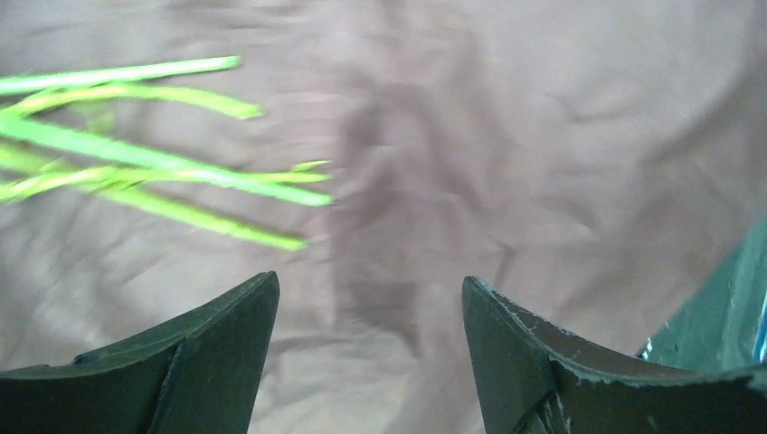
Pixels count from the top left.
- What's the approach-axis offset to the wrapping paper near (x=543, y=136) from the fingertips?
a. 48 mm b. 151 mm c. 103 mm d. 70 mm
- d.
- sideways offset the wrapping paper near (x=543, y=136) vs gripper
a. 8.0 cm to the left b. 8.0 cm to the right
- b.
